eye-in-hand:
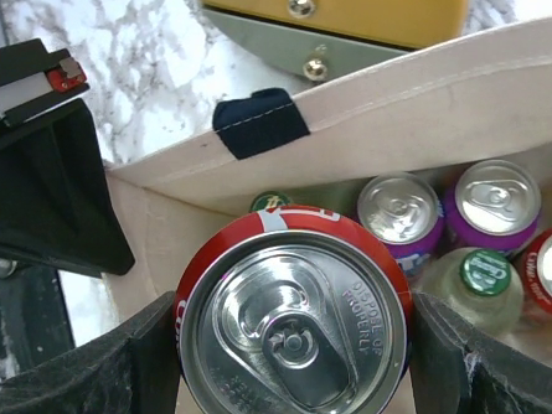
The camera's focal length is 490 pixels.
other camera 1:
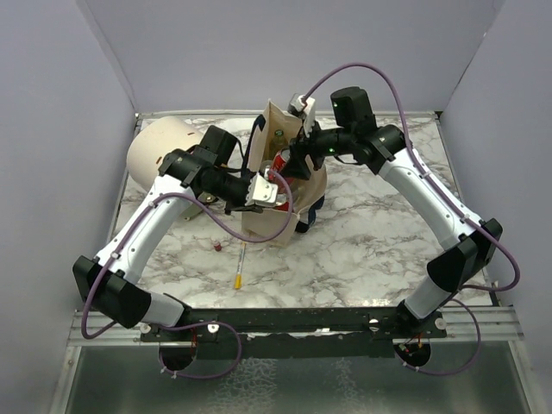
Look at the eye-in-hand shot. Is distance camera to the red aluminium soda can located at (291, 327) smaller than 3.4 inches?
no
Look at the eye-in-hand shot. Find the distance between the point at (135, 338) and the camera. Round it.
4 inches
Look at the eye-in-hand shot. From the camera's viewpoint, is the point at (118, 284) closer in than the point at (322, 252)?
no
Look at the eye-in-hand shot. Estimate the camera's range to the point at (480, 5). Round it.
19 inches
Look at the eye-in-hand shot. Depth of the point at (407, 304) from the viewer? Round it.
5 inches
